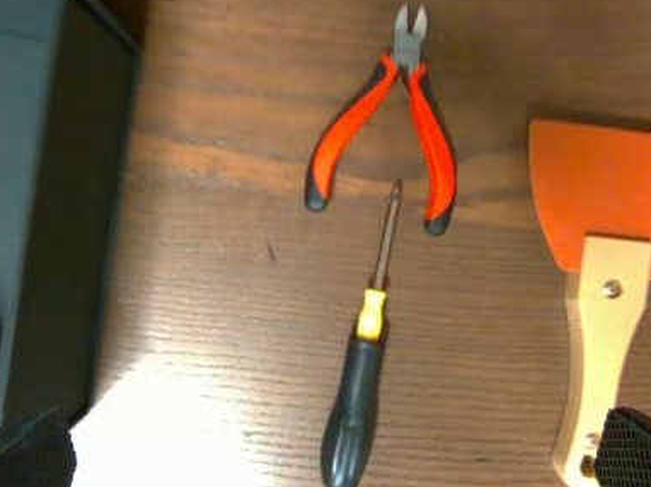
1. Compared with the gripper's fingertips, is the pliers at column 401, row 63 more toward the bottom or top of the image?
top
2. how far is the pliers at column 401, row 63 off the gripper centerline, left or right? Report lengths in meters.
right: 0.032 m
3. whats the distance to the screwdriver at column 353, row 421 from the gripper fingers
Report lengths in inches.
~6.8 in
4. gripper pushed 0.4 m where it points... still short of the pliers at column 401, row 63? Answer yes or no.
no
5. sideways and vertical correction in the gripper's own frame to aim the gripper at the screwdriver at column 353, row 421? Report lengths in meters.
right: 0.010 m and down: 0.110 m
